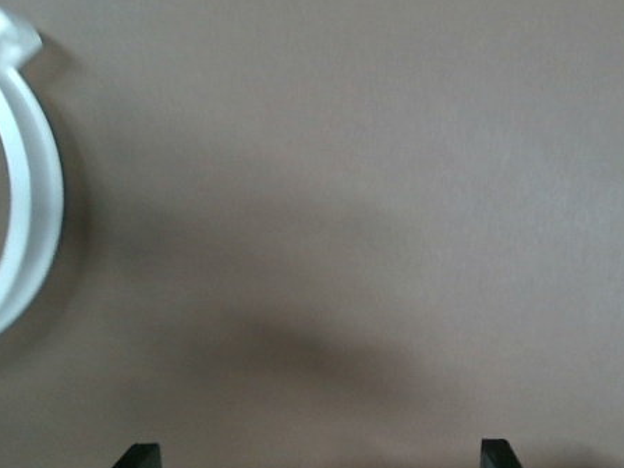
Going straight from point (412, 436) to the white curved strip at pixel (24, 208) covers 18.8 cm.
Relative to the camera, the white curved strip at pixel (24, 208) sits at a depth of 22.1 cm.
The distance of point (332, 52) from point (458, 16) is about 5.5 cm.
